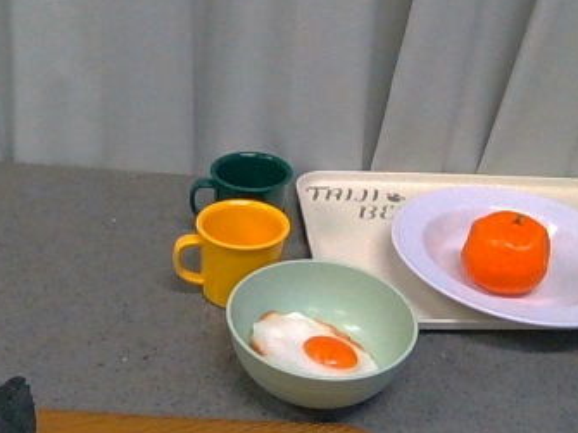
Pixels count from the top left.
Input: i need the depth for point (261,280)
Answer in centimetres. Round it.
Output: 52 centimetres
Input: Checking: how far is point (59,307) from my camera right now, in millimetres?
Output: 550 millimetres
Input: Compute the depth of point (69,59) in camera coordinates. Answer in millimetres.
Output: 722 millimetres
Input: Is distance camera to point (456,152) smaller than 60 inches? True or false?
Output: true
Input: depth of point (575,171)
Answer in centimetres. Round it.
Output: 79 centimetres
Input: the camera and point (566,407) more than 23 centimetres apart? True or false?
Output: true
